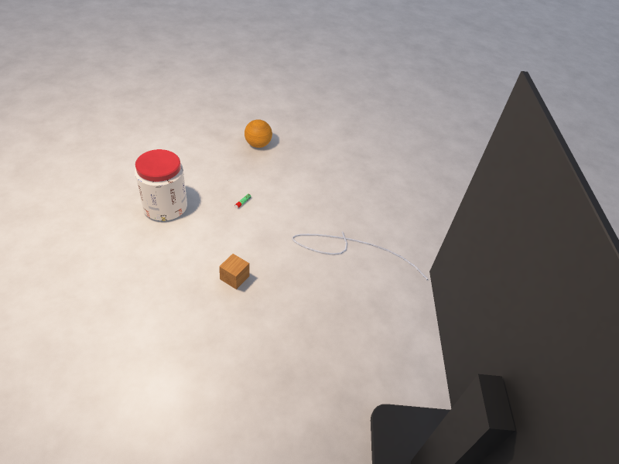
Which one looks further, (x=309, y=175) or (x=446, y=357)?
(x=309, y=175)

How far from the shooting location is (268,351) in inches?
30.95

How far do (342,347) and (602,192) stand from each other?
0.817m

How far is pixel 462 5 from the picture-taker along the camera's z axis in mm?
1933

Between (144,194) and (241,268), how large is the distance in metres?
0.246

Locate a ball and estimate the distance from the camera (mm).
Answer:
[258,133], 1107 mm

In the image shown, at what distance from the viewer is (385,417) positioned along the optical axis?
2.358 feet

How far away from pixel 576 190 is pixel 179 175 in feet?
2.301

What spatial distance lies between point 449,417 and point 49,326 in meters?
0.632

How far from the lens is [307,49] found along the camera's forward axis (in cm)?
153.5

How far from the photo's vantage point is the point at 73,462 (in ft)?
2.114

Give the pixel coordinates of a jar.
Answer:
(161, 184)

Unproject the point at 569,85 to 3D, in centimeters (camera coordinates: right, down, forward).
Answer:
(84.7, -47.7, 154.4)

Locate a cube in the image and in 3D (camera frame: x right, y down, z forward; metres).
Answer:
[234,271], at (-0.133, 0.070, 0.844)

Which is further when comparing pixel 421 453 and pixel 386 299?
pixel 386 299

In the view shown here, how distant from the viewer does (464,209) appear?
64.3 cm

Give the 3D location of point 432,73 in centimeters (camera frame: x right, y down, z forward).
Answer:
(39.2, -50.5, 150.8)

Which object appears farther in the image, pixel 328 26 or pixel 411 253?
pixel 328 26

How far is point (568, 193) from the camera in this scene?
403 mm

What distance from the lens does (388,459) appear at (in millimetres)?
678
